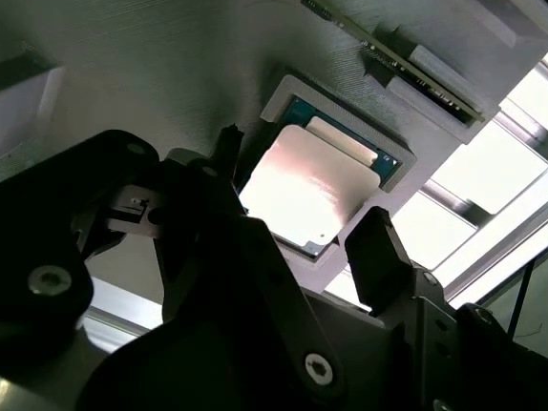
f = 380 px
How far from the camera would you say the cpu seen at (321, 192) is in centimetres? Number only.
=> 14.2
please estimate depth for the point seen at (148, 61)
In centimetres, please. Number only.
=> 13.1
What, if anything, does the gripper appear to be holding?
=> Nothing, as far as can be seen
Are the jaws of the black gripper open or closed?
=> Open
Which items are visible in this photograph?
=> The view contains a black gripper, a metal-topped processor chip in a grey frame, and a narrow circuit board in a grey holder, on a grey surface.
